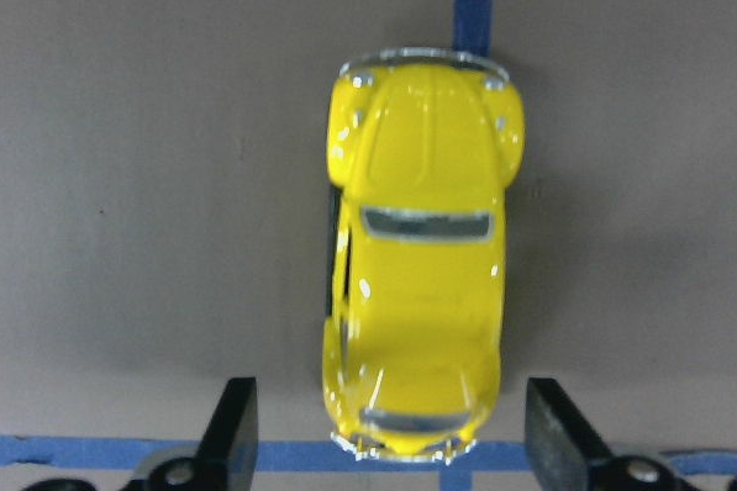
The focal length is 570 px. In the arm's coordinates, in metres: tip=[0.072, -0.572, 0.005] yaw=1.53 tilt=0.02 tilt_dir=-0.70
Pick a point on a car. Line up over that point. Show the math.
Car: at (425, 148)
Spot straight below the gripper: (389, 402)
Offset right in the image ≈ 0.007 m
Offset up in the image ≈ 0.071 m
Image right, in the arm's axes = (cos(yaw), sin(yaw)) = (cos(1.53), sin(1.53)) = (0.041, 0.999)
Image up, in the arm's axes = (-sin(yaw), cos(yaw)) = (-0.999, 0.041)
Move = offset right × image right + offset up × image up = 0.007 × (0.041, 0.999) + 0.071 × (-0.999, 0.041) = (-0.071, 0.010) m
New position = tip + move = (0.072, -0.572) + (-0.071, 0.010) = (0.001, -0.562) m
Distance to move = √((-0.071)² + 0.010²) = 0.072 m
Lined up before the move (within 0.02 m)? 0.072 ≥ 0.02, so no
